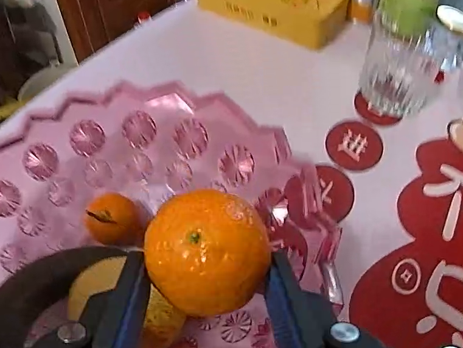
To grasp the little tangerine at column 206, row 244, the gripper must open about 4 centimeters.
